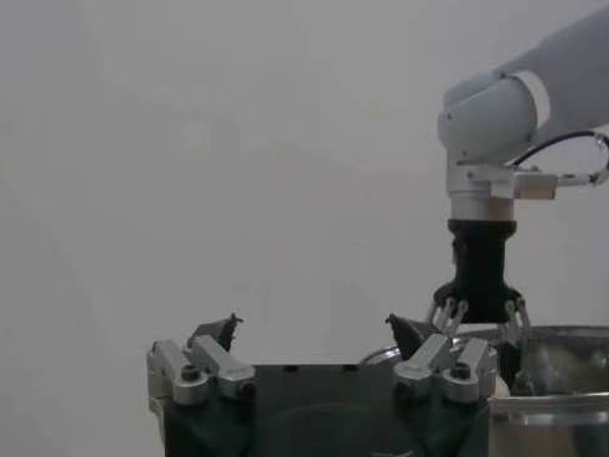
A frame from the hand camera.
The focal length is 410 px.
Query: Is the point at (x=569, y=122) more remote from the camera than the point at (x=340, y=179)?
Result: Nope
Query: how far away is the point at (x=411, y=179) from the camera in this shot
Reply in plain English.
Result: About 68.4 centimetres.
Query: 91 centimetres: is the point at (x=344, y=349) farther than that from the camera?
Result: Nope
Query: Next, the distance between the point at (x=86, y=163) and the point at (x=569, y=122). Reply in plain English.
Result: Close to 58.8 centimetres.
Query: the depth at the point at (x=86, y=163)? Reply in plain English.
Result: Close to 58.1 centimetres.
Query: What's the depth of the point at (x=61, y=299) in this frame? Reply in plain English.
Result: Looks like 56.9 centimetres.
